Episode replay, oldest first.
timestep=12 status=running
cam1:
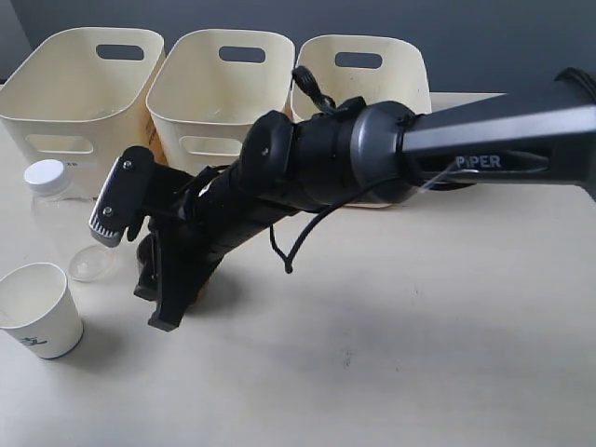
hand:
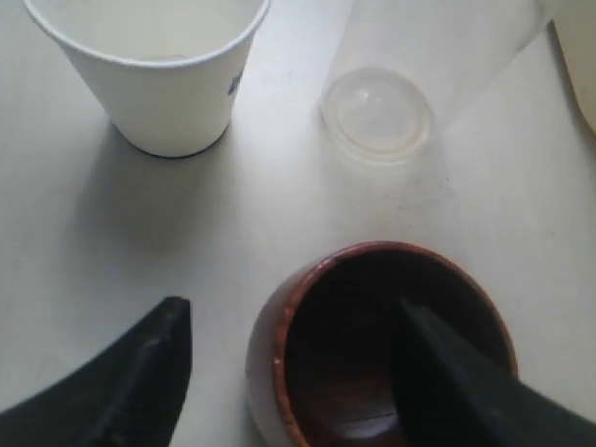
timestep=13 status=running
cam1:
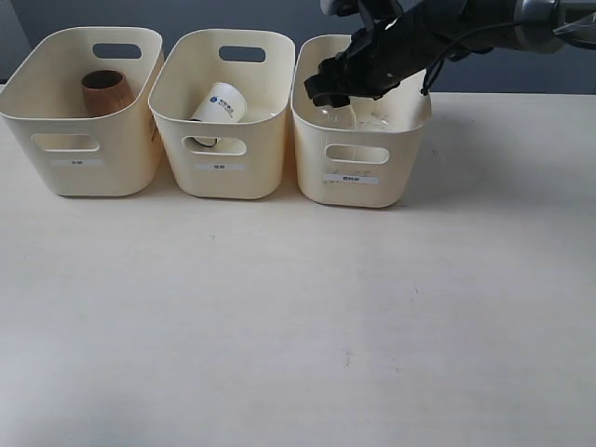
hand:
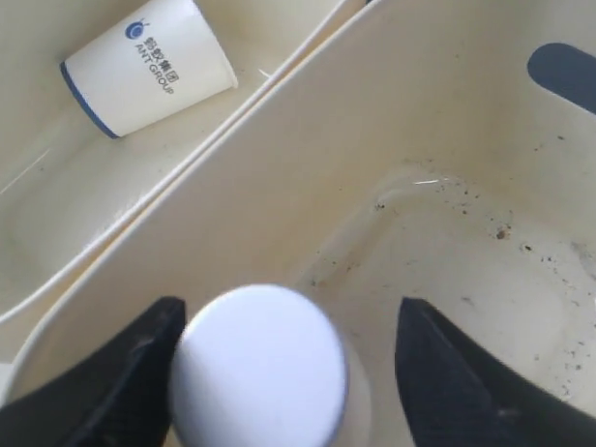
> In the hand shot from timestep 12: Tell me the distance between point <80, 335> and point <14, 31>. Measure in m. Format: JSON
{"answer_m": 0.149}
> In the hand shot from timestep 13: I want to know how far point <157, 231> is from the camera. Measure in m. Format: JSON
{"answer_m": 0.143}
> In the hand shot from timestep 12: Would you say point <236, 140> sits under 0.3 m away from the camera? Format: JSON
{"answer": true}
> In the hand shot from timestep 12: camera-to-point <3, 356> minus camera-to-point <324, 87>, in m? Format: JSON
{"answer_m": -0.050}
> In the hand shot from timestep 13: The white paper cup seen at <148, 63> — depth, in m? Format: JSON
{"answer_m": 0.269}
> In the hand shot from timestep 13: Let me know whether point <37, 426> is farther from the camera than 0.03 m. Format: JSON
{"answer": true}
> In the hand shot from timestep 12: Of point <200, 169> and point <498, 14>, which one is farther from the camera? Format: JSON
{"answer": "point <200, 169>"}
